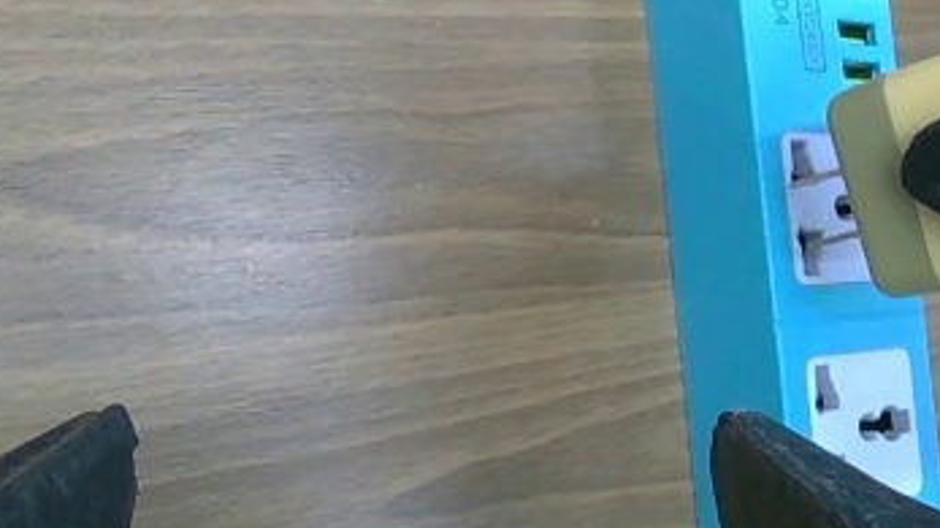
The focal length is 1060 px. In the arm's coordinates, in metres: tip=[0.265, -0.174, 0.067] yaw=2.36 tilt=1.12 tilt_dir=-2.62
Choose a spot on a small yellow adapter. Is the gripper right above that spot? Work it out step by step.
Small yellow adapter: at (919, 253)
Spot straight below the gripper: (285, 445)
Gap right in the image ≈ 0.097 m
Gap up in the image ≈ 0.034 m
Image right, in the arm's axes = (cos(yaw), sin(yaw)) = (cos(2.36), sin(2.36)) = (-0.710, 0.704)
Image up, in the arm's axes = (-sin(yaw), cos(yaw)) = (-0.704, -0.710)
Move = gap right × image right + gap up × image up = 0.097 × (-0.710, 0.704) + 0.034 × (-0.704, -0.710) = (-0.093, 0.044) m
New position = tip + move = (0.265, -0.174) + (-0.093, 0.044) = (0.172, -0.130) m
Distance to move = √((-0.093)² + 0.044²) = 0.103 m
Lined up (within 0.02 m)? 0.103 ≥ 0.02, so no
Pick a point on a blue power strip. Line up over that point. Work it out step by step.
Blue power strip: at (767, 4)
Spot straight below the gripper: (285, 445)
Gap right in the image ≈ 0.096 m
Gap up in the image ≈ 0.097 m
Image right, in the arm's axes = (cos(yaw), sin(yaw)) = (cos(2.36), sin(2.36)) = (-0.710, 0.704)
Image up, in the arm's axes = (-sin(yaw), cos(yaw)) = (-0.704, -0.710)
Move = gap right × image right + gap up × image up = 0.096 × (-0.710, 0.704) + 0.097 × (-0.704, -0.710) = (-0.136, -0.001) m
New position = tip + move = (0.265, -0.174) + (-0.136, -0.001) = (0.129, -0.175) m
Distance to move = √((-0.136)² + (-0.001)²) = 0.136 m
Already lined up (within 0.02 m)? 0.136 ≥ 0.02, so no
